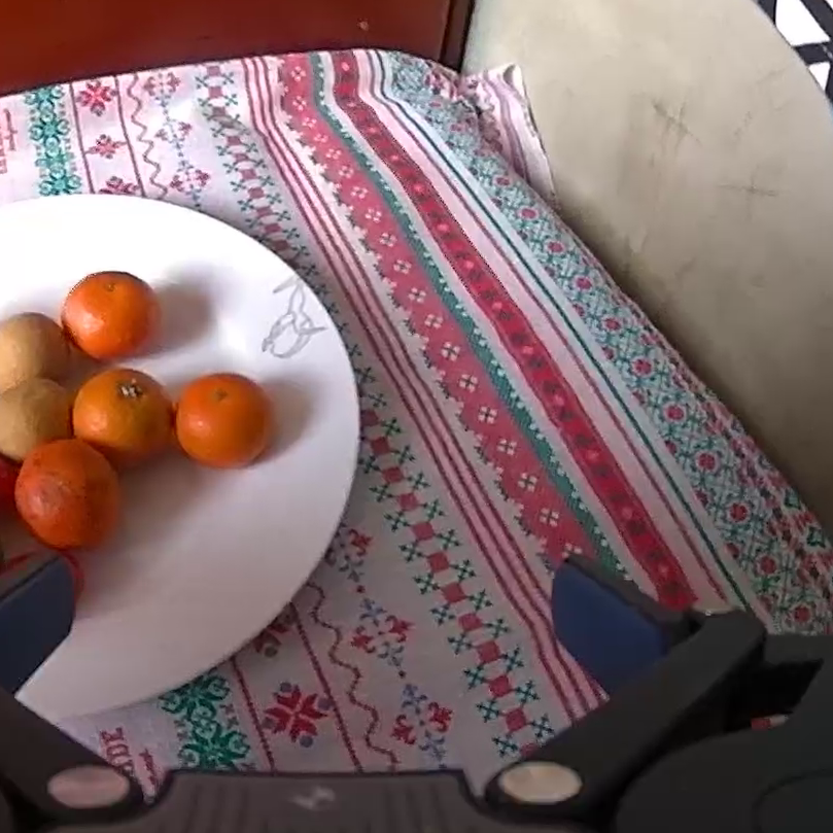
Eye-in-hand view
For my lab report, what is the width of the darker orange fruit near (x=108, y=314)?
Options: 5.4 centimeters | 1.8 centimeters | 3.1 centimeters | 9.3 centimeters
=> 3.1 centimeters
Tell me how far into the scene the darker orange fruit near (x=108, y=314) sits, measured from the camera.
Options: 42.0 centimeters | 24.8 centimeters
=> 24.8 centimeters
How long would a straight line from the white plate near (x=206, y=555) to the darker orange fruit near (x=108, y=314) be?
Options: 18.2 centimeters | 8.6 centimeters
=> 8.6 centimeters
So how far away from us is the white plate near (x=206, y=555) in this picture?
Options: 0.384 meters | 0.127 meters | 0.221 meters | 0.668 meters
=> 0.221 meters
